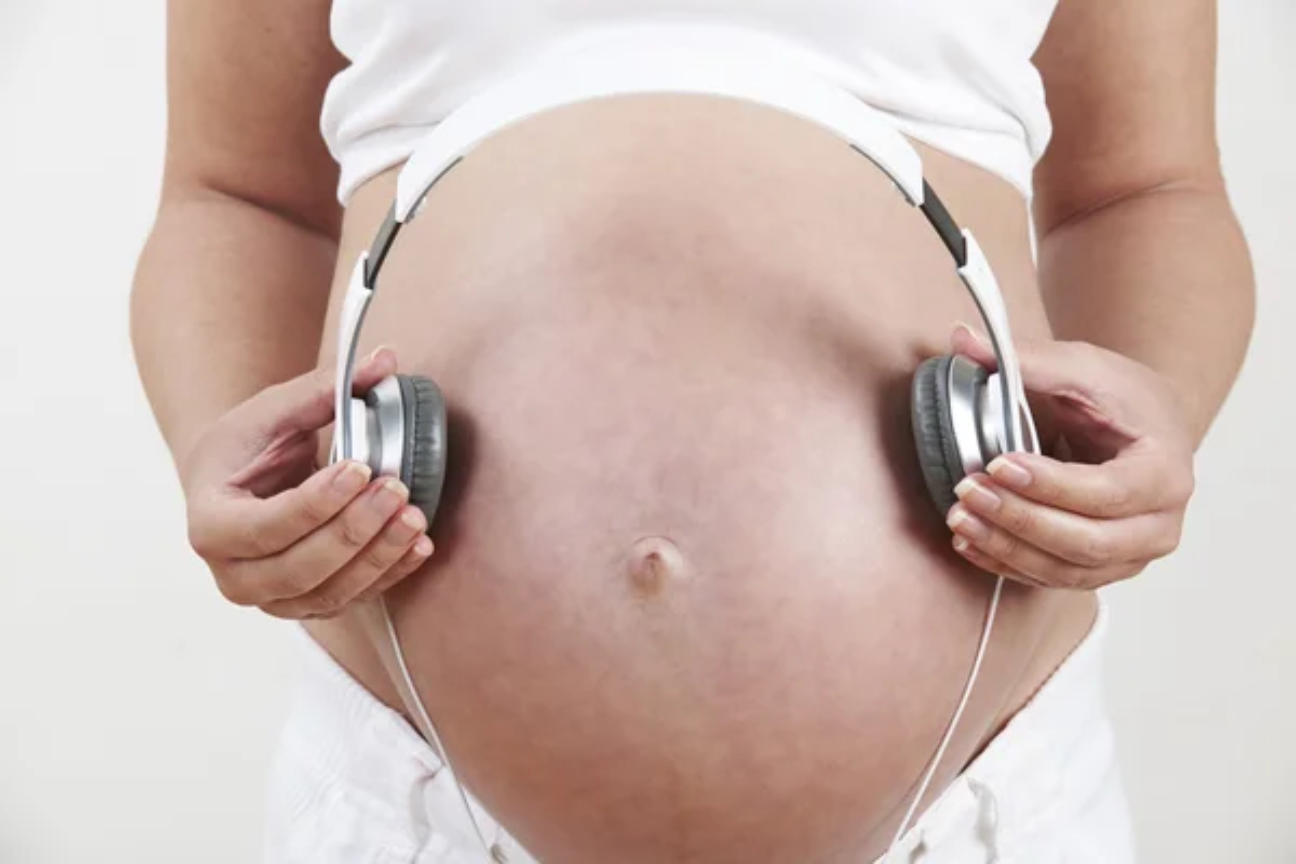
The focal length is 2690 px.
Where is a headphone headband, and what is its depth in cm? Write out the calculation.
Position in the image: (675, 78)
Edges: (409, 163), (940, 201)
Apparent span = √((940 - 409)² + (201 - 163)²) = 532 px
Physical span ≈ 17.2 cm
Depth = focal length · physical span / apparent span = 2690 · 17.2 / 532 = 87.0 cm
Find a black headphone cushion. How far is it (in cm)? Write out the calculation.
Position in the image: (936, 430)
Edges: (929, 361), (942, 515)
Apparent span = √((942 - 929)² + (515 - 361)²) = 155 px
Physical span ≈ 4.6 cm
Depth = focal length · physical span / apparent span = 2690 · 4.6 / 155 = 79.8 cm
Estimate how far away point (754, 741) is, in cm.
81.0
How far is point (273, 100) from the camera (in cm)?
105.6
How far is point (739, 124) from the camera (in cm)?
88.6
